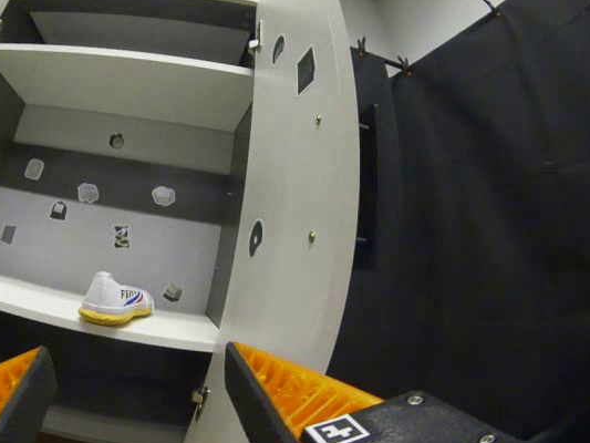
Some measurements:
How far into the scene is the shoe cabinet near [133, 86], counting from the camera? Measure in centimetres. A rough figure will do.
56cm

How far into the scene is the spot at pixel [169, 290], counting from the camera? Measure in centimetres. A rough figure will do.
70cm

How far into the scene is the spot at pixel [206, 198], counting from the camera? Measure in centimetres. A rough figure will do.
75cm

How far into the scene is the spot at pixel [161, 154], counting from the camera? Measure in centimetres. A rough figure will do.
72cm

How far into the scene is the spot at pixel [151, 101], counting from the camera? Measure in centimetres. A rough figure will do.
63cm

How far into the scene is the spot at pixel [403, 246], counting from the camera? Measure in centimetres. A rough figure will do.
113cm

